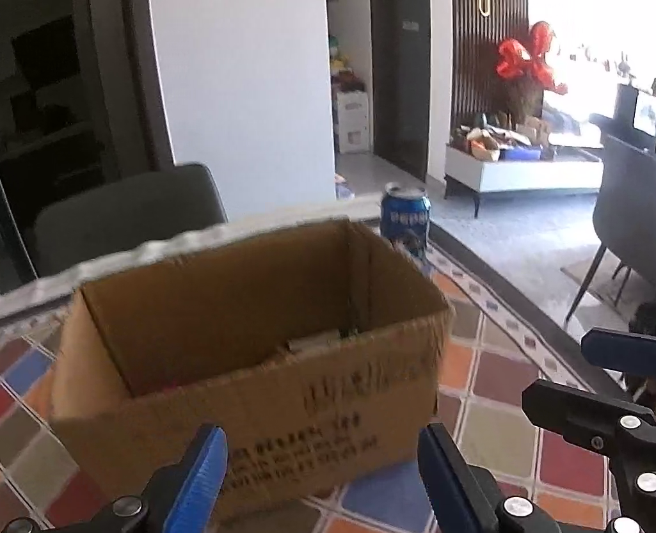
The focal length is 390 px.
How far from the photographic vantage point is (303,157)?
1.47m

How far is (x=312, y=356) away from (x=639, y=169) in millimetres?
1299

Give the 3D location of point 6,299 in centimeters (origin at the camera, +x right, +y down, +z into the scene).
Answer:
(-58.8, 3.2, 54.3)

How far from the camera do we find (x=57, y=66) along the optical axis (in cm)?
240.6

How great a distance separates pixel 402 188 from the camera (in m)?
0.49

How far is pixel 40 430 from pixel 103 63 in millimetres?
1409

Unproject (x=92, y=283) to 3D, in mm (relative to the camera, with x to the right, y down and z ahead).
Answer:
(-180, 7, 263)

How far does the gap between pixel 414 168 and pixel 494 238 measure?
1.19m

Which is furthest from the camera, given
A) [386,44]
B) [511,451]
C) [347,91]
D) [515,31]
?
[347,91]

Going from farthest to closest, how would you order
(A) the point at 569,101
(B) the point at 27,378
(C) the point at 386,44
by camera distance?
(C) the point at 386,44 → (A) the point at 569,101 → (B) the point at 27,378

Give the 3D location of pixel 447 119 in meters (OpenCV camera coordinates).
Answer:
(0.793, -1.018, 2.459)

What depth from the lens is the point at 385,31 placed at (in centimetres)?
298.2

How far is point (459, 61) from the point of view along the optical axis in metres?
2.21

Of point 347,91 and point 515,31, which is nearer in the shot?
point 515,31

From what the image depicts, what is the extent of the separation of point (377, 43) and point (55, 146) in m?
2.81

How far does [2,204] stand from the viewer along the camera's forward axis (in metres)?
1.15

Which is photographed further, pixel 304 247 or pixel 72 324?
pixel 304 247

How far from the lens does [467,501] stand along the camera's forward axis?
7.1cm

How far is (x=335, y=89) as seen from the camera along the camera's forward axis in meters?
3.46

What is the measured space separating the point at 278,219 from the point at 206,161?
780 mm

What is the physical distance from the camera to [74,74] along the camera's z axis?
2.50 m

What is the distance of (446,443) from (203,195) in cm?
68.0

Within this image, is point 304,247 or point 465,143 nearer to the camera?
point 304,247
